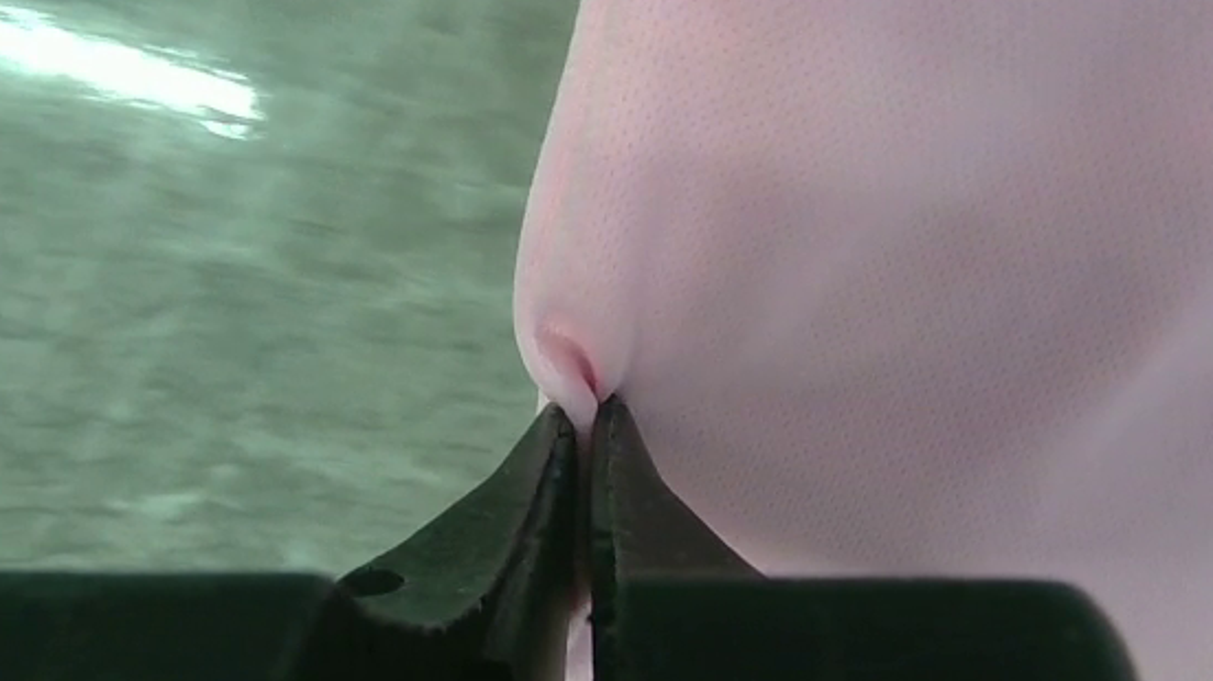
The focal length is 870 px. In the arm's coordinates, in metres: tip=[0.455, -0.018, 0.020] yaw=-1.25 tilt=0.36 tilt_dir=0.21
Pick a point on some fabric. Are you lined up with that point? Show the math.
Fabric: pixel (915, 209)
Spot straight below the gripper: (586, 414)
Gap right in the image: about 0.052 m
Gap up in the image: about 0.038 m
Image right, in the arm's axes = (cos(yaw), sin(yaw)) = (cos(-1.25), sin(-1.25)) = (0.315, -0.949)
Image up, in the arm's axes = (-sin(yaw), cos(yaw)) = (0.949, 0.315)
Move = gap right * image right + gap up * image up = 0.052 * (0.315, -0.949) + 0.038 * (0.949, 0.315) = (0.052, -0.037) m
Target = tip + move = (0.455, -0.018) + (0.052, -0.037) = (0.507, -0.055) m
Length of the move = sqrt(0.052^2 + (-0.037)^2) = 0.064 m
Lined up (within 0.02 m)? 0.064 >= 0.02, so no
